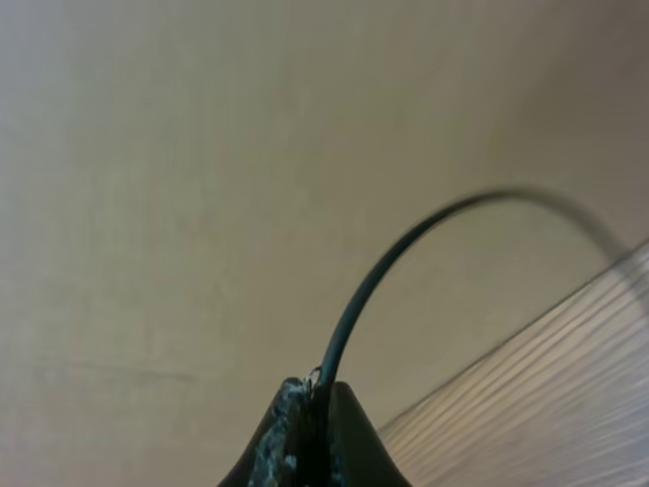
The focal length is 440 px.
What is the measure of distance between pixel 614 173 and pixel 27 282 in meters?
0.375

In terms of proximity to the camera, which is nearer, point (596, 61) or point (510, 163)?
point (596, 61)

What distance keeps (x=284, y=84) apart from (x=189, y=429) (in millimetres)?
388

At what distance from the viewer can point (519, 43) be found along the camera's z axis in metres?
0.206

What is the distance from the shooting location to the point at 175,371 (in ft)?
1.210

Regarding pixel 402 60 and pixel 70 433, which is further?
pixel 70 433

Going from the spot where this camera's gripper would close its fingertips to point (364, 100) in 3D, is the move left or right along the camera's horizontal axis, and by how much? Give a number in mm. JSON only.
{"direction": "right", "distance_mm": 19}

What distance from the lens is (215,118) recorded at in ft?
0.680

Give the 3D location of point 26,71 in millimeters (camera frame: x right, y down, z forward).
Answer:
(-121, -70, 177)

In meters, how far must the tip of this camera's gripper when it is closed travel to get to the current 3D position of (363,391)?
0.379

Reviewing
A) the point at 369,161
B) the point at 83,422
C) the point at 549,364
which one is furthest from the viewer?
the point at 83,422

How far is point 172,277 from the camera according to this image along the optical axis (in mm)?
285

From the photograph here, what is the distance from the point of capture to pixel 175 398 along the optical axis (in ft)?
1.324

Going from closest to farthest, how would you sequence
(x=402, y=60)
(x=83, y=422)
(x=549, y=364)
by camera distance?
(x=402, y=60) < (x=549, y=364) < (x=83, y=422)

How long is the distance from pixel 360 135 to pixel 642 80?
0.156 meters

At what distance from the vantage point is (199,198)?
24.1 centimetres

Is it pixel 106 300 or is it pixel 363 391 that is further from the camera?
pixel 363 391

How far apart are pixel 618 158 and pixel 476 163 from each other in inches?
3.81

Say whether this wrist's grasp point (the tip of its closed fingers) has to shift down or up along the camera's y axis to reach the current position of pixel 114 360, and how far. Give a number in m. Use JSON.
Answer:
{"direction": "down", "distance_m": 0.057}

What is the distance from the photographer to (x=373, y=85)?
8.23 inches

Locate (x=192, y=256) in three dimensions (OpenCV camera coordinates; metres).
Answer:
(-0.082, 0.008, 0.273)

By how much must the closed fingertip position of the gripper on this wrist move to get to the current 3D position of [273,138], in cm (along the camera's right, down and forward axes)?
(-2.6, -8.7, 12.6)

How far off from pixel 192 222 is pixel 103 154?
60 mm

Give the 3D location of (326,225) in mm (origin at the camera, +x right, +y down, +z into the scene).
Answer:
(1, -11, 273)

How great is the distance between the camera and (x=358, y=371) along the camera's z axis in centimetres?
42.0

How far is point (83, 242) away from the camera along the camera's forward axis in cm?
25.0

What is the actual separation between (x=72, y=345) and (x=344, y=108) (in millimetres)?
262
